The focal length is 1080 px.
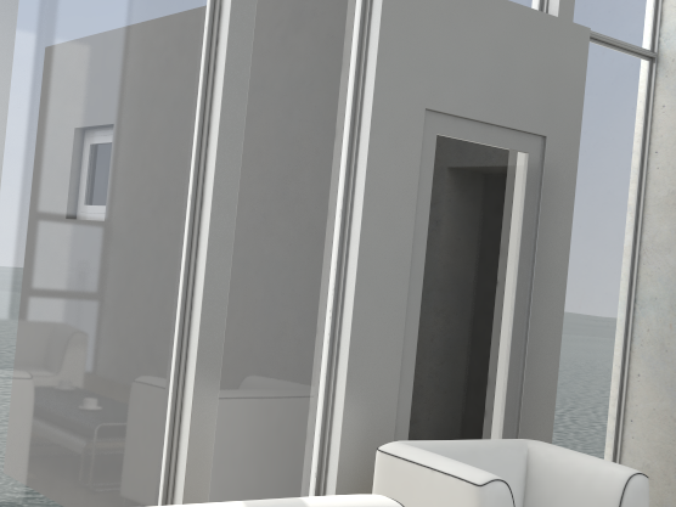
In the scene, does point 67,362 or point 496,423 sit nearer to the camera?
point 67,362

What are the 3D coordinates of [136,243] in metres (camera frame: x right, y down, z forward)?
(-0.76, -0.04, 4.19)

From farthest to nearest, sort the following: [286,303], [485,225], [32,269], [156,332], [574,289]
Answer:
[574,289]
[485,225]
[286,303]
[156,332]
[32,269]

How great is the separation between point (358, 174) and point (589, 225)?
1608 millimetres

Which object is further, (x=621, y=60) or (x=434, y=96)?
(x=621, y=60)

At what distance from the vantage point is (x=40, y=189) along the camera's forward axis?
3.97m

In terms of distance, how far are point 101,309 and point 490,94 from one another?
210cm

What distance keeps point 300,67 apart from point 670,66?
237 centimetres

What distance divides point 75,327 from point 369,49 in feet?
5.68

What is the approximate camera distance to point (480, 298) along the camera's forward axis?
514 cm

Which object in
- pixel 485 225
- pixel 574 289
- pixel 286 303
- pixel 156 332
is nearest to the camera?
pixel 156 332

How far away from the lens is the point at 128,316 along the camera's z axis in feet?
13.7

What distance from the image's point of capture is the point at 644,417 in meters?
5.78

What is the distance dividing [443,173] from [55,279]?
6.04 ft

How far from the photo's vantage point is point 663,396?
569cm

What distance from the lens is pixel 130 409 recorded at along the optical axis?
4.21m

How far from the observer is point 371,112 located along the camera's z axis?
15.3 feet

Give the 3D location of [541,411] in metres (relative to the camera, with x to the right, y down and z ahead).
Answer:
(1.03, 0.80, 5.38)

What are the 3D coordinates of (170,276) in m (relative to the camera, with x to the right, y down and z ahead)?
(-0.65, 0.09, 4.28)

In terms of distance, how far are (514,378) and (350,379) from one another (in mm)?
1030

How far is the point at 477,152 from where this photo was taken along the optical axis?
200 inches

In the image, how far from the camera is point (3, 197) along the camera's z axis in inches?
153

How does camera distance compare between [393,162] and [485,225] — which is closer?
[393,162]
